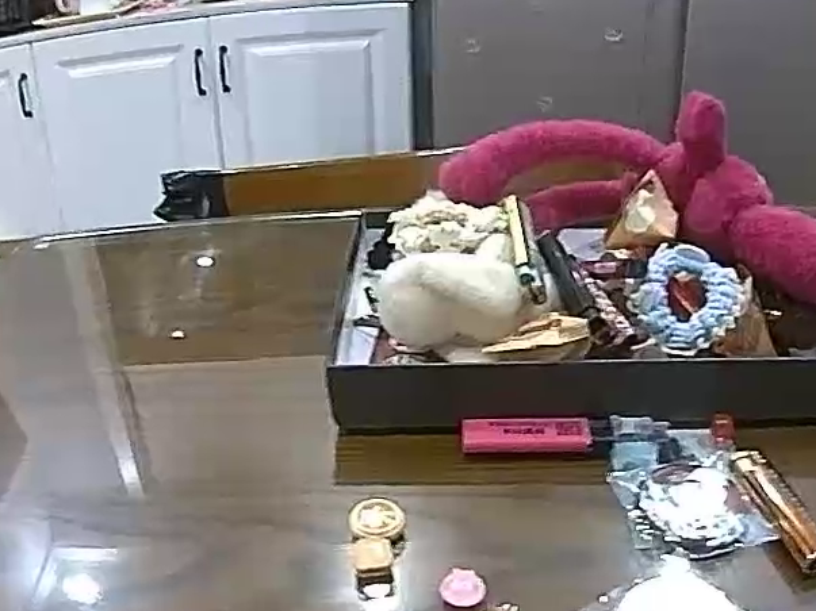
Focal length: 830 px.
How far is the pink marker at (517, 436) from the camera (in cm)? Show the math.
Actual size ≈ 7.8 cm
Edges: (460, 436), (609, 436)
Size in the image = 609 - 460 = 149 px
Depth = focal length * actual size / size in the image = 830 * 7.8 / 149 = 43.4 cm
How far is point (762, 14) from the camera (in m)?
1.340
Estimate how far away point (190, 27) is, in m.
1.642
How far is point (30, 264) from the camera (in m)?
0.636
